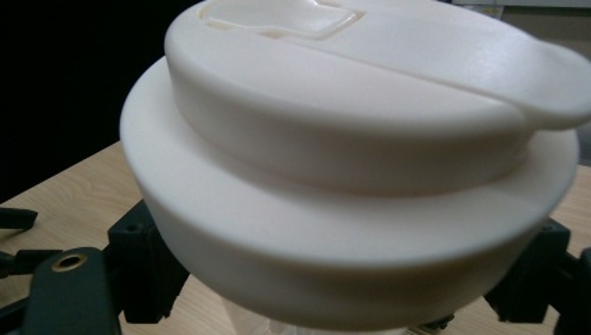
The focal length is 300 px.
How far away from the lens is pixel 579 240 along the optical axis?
0.317 meters

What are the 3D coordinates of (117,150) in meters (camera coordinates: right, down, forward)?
(-0.301, -0.029, 0.513)

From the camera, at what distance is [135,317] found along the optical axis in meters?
0.073

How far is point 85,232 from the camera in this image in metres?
0.366

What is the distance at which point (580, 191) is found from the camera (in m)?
0.376

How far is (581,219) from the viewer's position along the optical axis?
0.340 m

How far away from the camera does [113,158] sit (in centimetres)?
49.3

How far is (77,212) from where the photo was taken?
15.50 inches

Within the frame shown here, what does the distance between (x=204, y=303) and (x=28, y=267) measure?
0.179 m

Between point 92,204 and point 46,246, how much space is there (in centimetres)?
7.1

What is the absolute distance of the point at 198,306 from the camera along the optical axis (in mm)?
277

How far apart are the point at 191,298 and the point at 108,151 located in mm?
349

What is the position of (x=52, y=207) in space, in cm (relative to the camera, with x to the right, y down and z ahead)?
(-32.7, 5.4, 40.5)

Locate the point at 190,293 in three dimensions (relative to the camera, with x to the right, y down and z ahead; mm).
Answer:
(-99, 120, 286)

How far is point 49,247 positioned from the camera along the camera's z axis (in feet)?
1.148
